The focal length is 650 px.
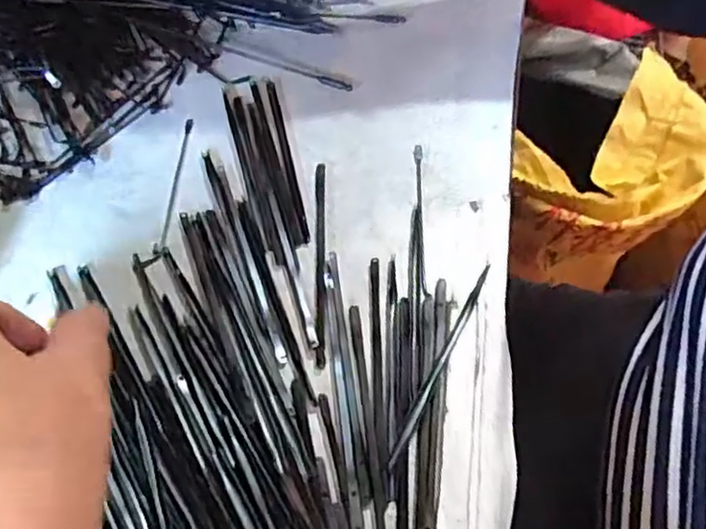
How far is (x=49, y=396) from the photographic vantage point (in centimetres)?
15.9

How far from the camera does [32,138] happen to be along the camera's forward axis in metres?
0.291

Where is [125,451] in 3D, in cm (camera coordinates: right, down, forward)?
(-7.8, 6.4, 21.8)

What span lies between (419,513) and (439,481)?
0.043 ft

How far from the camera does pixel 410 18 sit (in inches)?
14.36

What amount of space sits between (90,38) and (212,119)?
0.082 meters

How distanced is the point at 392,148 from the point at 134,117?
0.411ft

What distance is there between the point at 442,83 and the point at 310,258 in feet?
0.433

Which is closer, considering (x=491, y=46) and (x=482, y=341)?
(x=482, y=341)

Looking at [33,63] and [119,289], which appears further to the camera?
[33,63]

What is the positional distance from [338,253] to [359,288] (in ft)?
0.063

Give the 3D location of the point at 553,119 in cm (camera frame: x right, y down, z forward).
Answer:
(22.8, -16.6, 75.4)

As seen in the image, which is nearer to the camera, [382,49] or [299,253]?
[299,253]

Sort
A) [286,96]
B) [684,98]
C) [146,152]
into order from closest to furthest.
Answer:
[146,152], [286,96], [684,98]

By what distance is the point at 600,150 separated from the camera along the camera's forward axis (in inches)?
28.35

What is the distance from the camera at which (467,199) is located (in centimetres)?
29.7

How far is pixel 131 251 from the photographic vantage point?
0.878ft

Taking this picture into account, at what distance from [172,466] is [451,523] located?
9.5cm

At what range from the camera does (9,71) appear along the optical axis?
31.0cm

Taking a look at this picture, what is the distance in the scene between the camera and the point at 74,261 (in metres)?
0.263

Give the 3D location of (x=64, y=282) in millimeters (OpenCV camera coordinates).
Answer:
(-118, 7, 259)

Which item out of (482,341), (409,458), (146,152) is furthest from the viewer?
(146,152)

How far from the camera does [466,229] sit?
28.7 centimetres
